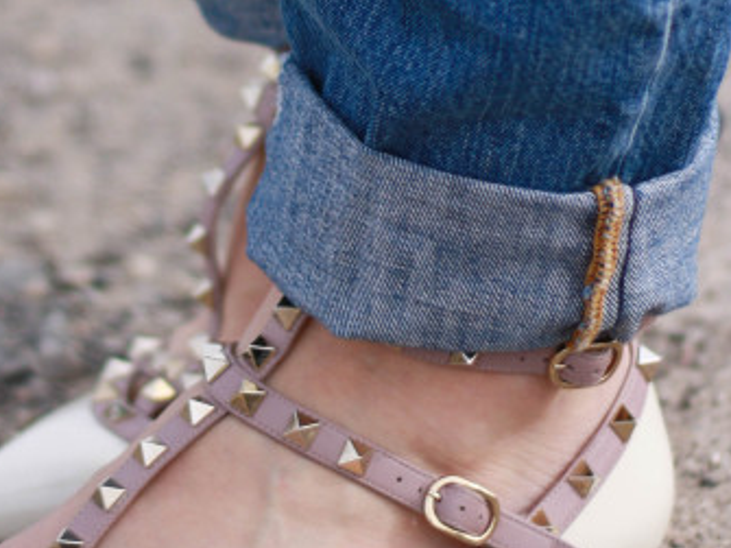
1. Camera-to-rolled denim cuff at x=459, y=243 range?
Approximately 564 millimeters
2. what is distance of the spot at x=509, y=490 to the camera
Approximately 616 millimeters
3. For this image, determine the depth of the spot at x=470, y=217.
Approximately 560 millimeters
4. Distance of the spot at x=588, y=424 from the lens?
Approximately 623 millimeters
